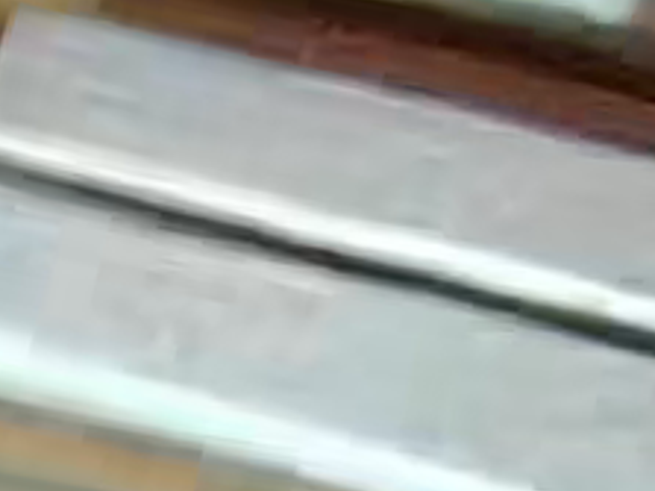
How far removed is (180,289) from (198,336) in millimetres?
21

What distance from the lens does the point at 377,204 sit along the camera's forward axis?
0.657 meters

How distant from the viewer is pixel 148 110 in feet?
2.245

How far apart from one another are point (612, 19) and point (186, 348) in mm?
270

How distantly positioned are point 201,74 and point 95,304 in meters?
0.103

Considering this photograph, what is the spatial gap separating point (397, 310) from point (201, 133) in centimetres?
10.3

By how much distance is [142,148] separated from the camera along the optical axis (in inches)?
26.71

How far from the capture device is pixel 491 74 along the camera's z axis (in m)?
0.808

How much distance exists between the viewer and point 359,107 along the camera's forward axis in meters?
0.681

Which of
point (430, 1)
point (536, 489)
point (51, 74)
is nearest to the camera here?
point (536, 489)

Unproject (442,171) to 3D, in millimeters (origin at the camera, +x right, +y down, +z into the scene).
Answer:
(41, -26, 661)

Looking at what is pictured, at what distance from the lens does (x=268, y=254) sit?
0.651m

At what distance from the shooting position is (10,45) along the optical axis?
2.346ft

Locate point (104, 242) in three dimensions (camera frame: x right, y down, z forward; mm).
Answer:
(-78, -1, 658)

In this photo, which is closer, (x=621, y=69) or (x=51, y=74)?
(x=51, y=74)

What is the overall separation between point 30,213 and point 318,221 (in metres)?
0.101

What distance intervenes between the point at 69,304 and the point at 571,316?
17.1 cm

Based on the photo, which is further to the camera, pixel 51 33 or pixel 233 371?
pixel 51 33

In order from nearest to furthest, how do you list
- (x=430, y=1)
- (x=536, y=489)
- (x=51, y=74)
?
(x=536, y=489), (x=51, y=74), (x=430, y=1)

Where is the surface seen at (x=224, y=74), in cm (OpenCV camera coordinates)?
(-3.8, -6.3, 69.3)

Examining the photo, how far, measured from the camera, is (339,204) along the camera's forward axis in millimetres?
659

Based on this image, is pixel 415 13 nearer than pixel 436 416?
No

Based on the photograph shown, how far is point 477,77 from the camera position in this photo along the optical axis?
2.654 ft
